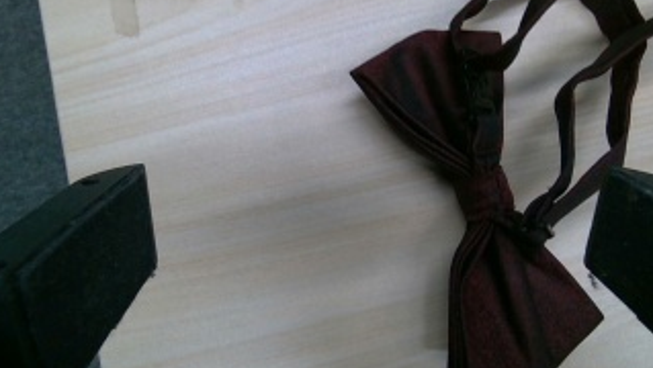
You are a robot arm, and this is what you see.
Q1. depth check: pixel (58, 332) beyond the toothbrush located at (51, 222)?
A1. I don't see any toothbrush in this image.

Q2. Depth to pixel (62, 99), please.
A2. 6.7 in.

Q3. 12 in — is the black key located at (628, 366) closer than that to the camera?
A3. I don't see a black key.

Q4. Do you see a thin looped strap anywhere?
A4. Yep.

